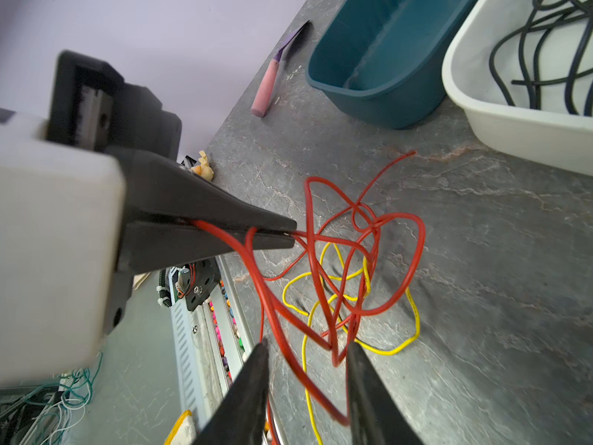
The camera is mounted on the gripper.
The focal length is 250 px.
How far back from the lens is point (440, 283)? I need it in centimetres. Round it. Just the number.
18
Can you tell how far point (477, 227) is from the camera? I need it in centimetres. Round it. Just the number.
18
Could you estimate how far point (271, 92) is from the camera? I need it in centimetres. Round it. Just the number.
46
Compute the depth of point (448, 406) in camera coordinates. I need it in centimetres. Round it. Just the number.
16
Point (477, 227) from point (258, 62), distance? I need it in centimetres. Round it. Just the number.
60
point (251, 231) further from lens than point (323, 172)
no
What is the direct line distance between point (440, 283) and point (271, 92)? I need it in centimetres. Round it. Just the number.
42
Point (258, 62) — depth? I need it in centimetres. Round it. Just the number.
60
